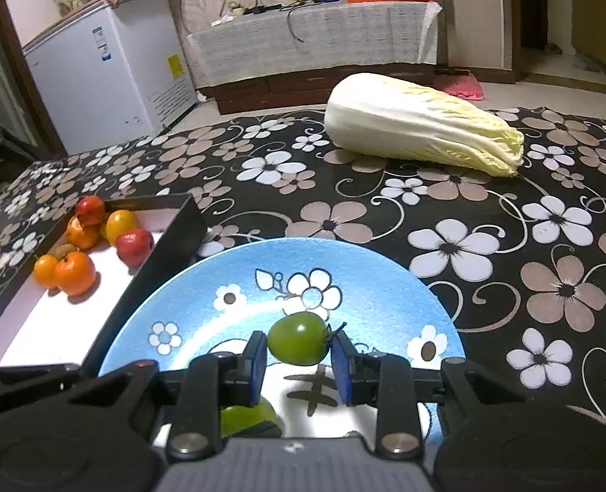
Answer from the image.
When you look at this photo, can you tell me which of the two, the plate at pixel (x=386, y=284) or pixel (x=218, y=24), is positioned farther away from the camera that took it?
Pixel (x=218, y=24), it's more distant.
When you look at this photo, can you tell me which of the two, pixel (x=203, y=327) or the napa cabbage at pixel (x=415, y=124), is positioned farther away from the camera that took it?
The napa cabbage at pixel (x=415, y=124), it's more distant.
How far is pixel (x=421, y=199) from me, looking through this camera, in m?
0.307 meters.
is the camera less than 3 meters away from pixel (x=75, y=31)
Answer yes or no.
Yes
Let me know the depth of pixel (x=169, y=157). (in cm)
48.1 centimeters.
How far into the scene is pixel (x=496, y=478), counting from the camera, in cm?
Approximately 4.2 centimeters.
